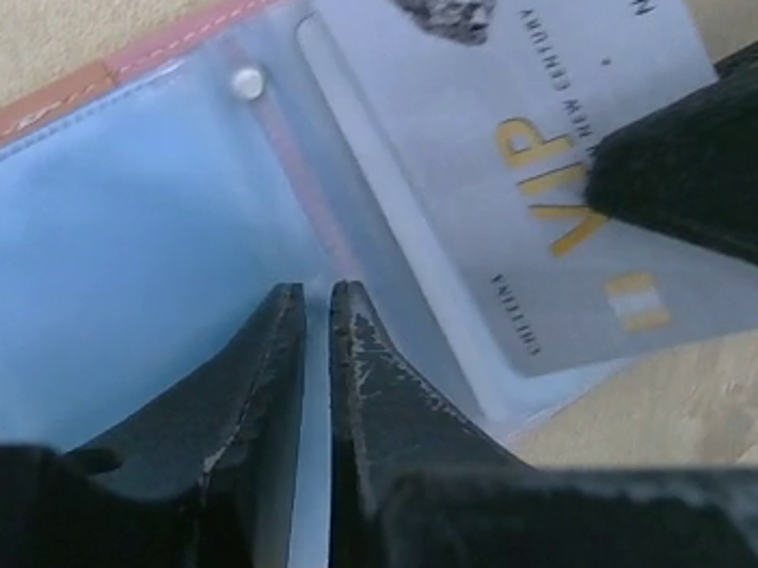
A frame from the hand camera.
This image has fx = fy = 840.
Prompt: If the gripper is at the image centre, which way, left or right, must it move in the image to get away from the small reddish-brown leather card holder at pixel (x=50, y=262)?
Response: right

Prompt: Hit the small reddish-brown leather card holder at pixel (x=50, y=262) from its right side, as seen in the image: would it move toward the picture's middle?
Response: no

